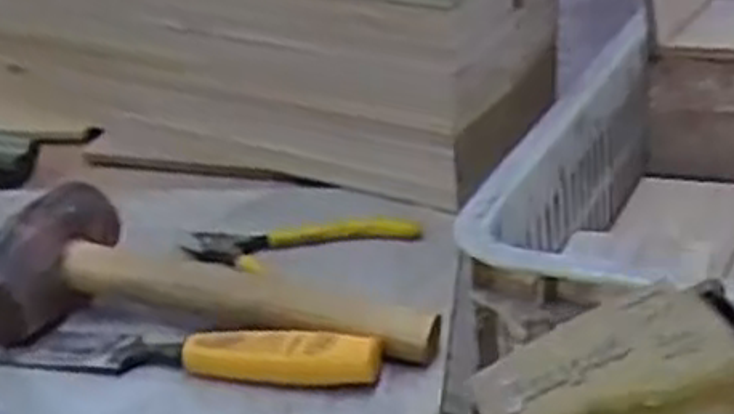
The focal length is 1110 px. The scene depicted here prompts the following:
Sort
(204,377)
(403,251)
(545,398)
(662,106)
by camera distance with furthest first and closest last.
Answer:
(662,106) → (403,251) → (204,377) → (545,398)

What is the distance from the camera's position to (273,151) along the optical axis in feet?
2.700

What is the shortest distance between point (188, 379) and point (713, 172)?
1.526 feet

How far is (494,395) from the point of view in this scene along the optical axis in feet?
1.228

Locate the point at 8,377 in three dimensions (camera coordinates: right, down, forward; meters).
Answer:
(-0.207, 0.099, 0.646)

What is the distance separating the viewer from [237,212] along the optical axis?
82.4 cm

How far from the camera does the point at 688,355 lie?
36.7cm

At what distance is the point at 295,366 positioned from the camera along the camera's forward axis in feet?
1.987

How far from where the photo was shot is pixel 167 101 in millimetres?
883

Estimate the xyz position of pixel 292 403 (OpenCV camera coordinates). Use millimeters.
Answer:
(-41, 107, 604)

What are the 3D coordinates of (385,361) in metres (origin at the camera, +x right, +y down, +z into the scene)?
(0.010, 0.087, 0.623)

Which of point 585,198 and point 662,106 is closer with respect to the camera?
point 585,198

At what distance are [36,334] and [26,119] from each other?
37.4 cm

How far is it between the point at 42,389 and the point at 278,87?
279 mm

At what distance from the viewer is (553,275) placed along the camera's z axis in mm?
527

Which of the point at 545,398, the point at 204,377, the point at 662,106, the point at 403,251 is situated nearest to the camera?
the point at 545,398

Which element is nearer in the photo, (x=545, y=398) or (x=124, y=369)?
(x=545, y=398)

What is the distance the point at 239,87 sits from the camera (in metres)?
0.824

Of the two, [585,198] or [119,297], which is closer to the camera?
[119,297]

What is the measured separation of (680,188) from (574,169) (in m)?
0.166

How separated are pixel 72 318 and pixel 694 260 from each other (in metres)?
0.386

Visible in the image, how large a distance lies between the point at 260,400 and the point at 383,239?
0.170 m

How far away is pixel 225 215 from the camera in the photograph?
0.825 m
